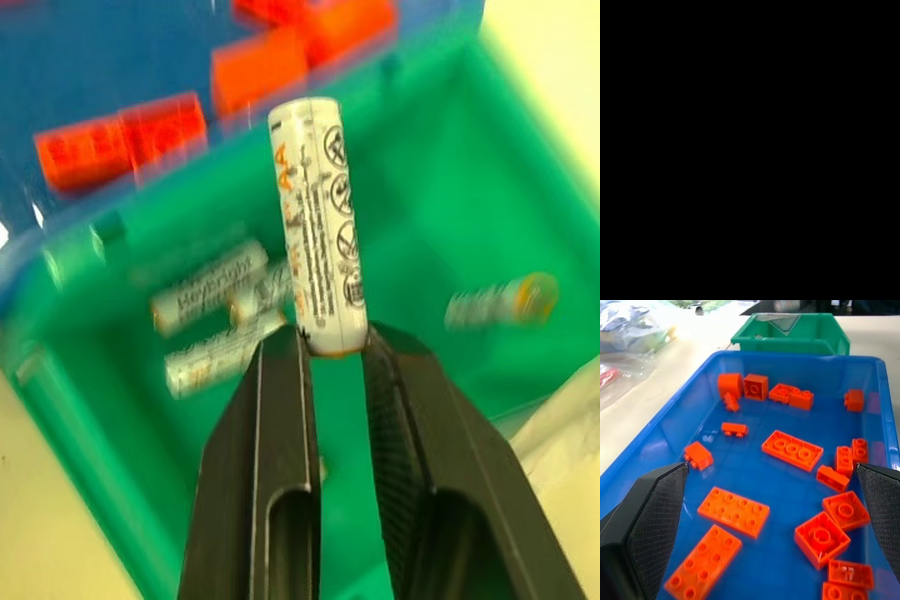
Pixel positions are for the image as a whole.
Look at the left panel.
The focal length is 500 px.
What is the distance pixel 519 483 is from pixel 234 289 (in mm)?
132

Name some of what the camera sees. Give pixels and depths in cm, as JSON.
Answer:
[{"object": "green bin", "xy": [538, 199], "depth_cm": 15.3}]

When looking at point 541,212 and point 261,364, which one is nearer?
point 261,364

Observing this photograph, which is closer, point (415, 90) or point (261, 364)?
point (261, 364)

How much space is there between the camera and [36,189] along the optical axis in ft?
0.605

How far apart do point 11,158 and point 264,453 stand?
182mm

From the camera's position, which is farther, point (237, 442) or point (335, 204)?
point (335, 204)

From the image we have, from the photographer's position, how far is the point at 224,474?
60 millimetres

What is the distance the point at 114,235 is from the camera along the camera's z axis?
0.119 meters

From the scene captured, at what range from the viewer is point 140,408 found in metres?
0.168

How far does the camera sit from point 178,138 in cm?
17.8

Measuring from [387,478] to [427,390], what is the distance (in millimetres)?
14

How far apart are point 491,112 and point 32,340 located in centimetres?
14.8

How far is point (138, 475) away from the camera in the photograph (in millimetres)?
137

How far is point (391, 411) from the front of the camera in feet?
0.238

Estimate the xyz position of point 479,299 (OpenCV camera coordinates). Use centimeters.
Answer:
(6.7, 0.0, 19.0)

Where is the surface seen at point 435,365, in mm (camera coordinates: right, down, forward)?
(20, 10, 76)

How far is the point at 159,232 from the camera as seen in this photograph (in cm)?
12.8
